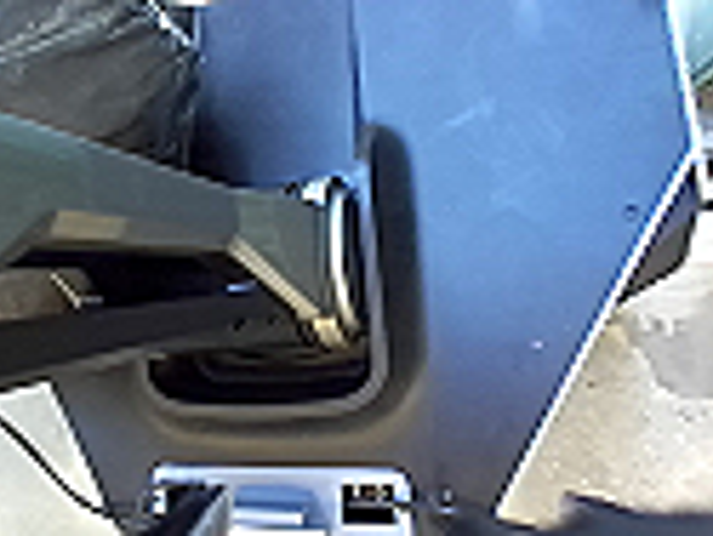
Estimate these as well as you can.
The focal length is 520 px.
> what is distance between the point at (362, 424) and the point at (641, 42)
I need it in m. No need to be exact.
0.34 m
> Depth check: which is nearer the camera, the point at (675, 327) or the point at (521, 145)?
The point at (521, 145)
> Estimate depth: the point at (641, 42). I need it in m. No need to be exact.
0.38 m
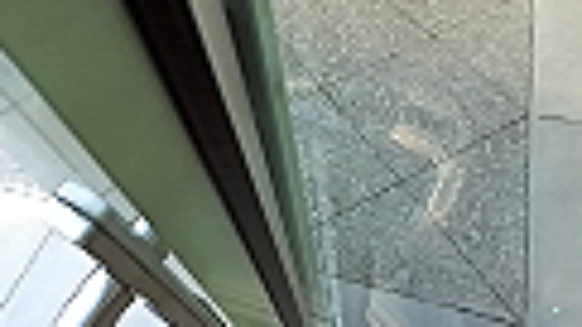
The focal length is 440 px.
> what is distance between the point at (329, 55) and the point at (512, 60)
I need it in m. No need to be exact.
0.58 m
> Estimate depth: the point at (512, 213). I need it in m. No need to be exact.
1.13 m
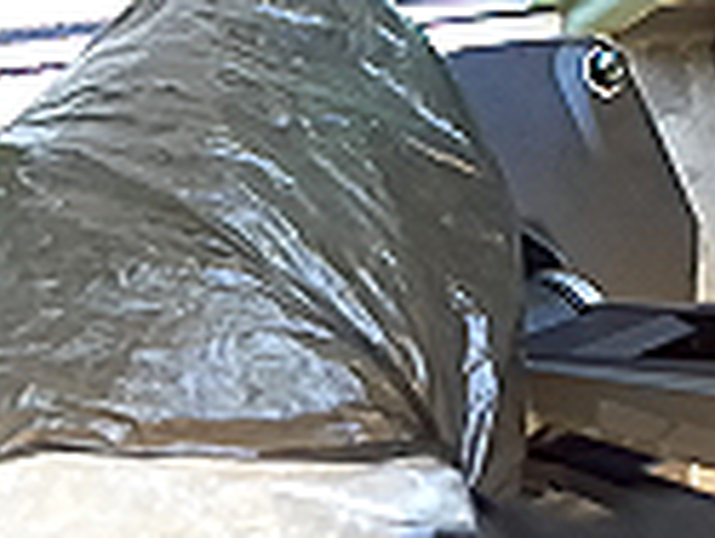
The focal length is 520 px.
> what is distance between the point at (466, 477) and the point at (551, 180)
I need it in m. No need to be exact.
0.48 m
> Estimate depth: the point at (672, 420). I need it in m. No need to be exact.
0.21 m
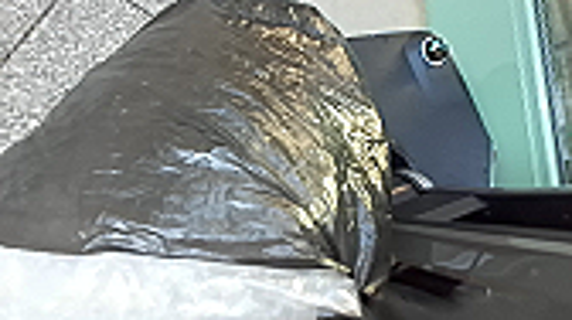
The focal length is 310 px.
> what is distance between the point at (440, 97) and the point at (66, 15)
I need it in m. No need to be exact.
0.82 m
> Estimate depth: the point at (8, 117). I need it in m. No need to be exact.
0.64 m
